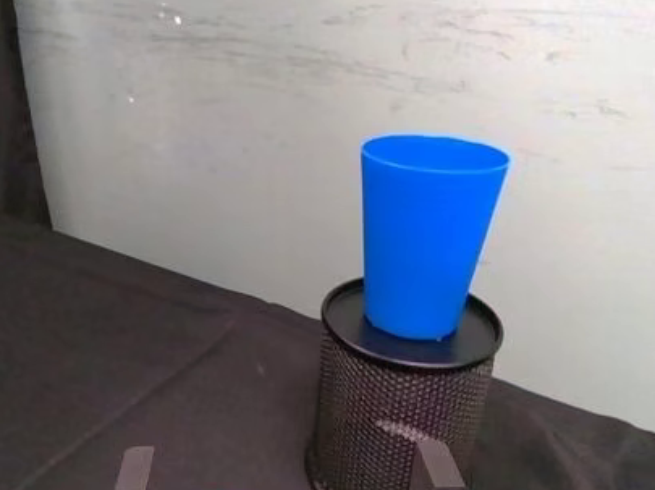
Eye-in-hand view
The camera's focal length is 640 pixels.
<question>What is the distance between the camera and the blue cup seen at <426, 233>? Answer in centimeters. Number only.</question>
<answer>26.2</answer>
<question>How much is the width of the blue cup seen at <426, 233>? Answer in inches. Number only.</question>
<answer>2.0</answer>
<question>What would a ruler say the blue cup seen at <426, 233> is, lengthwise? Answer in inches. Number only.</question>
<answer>3.9</answer>
